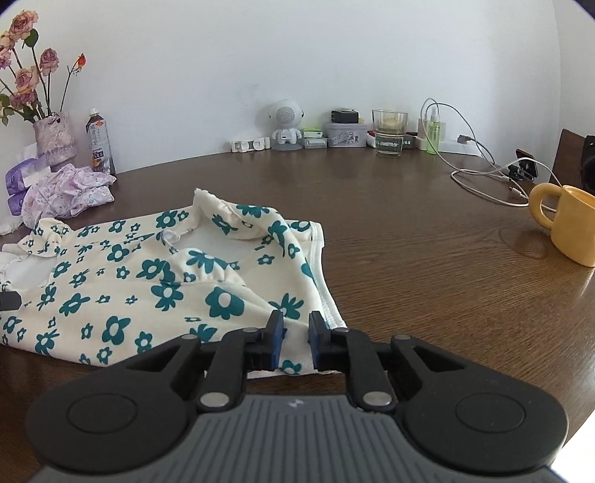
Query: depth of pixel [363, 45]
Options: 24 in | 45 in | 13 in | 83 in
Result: 24 in
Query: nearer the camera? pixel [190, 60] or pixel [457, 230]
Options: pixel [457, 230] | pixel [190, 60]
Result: pixel [457, 230]
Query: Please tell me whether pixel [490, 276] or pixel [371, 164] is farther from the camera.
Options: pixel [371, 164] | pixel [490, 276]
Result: pixel [371, 164]
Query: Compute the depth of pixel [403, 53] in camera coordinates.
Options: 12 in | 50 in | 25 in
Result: 25 in
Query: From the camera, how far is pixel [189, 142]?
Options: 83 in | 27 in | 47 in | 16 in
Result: 27 in
